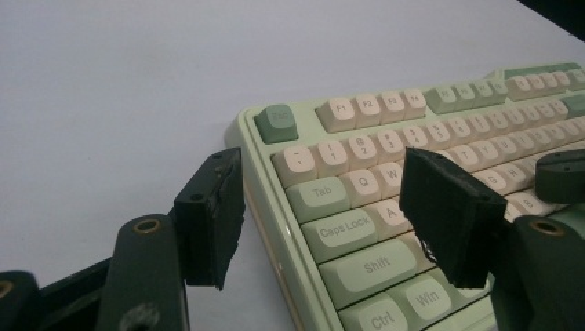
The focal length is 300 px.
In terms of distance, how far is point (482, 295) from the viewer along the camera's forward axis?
11.8 centimetres

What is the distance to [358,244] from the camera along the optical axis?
0.423ft

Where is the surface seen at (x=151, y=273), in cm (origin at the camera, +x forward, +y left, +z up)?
(5.5, 2.6, -2.0)

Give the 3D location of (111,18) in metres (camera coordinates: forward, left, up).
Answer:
(0.245, 0.150, 0.122)

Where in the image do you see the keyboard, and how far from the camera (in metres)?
(359, 109), 0.173 metres

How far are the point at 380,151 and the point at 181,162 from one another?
0.368ft

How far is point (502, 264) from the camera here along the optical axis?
2.67 inches

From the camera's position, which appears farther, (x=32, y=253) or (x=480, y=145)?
(x=480, y=145)

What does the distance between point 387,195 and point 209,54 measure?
0.592 ft

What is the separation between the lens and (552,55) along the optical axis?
39.0 cm

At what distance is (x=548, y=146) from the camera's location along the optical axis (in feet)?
0.674

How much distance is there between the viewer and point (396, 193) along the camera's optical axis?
15.3 cm

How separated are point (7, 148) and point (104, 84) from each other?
0.066 metres

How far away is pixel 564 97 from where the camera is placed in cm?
24.1

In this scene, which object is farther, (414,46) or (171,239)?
(414,46)

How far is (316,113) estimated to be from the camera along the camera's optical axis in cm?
17.7

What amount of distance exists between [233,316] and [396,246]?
7.6cm

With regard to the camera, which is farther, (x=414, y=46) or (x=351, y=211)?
(x=414, y=46)
